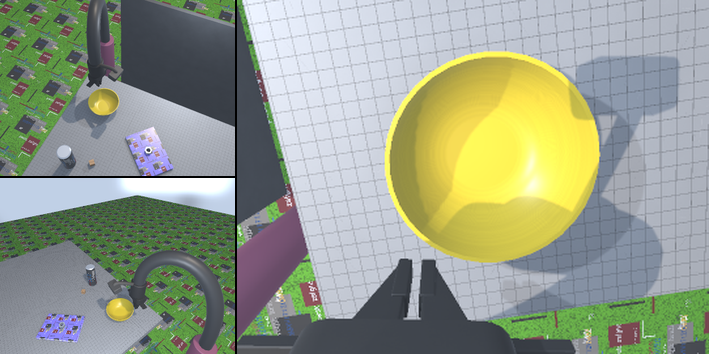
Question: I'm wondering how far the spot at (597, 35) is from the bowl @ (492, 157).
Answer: Approx. 4.5 inches

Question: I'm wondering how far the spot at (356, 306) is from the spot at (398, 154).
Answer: Approx. 5.8 inches

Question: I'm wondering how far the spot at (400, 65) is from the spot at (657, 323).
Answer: Approx. 50.9 inches

